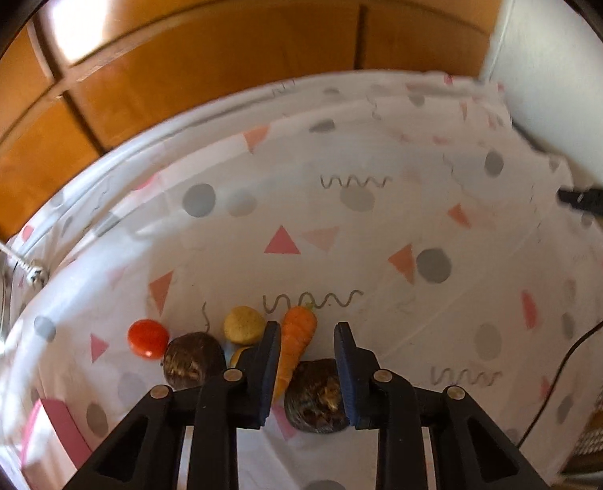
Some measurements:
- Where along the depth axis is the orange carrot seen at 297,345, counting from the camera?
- 13.3 cm
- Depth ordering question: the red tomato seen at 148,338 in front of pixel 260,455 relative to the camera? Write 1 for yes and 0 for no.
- 0
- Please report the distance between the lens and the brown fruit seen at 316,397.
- 11.1 cm
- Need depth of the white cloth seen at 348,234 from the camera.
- 19.0 cm
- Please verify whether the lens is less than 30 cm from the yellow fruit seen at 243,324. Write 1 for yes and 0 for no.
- 1
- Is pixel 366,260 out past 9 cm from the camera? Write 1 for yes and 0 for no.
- 1
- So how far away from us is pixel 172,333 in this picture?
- 15.2 cm
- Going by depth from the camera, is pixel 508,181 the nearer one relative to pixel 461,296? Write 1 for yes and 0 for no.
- 0
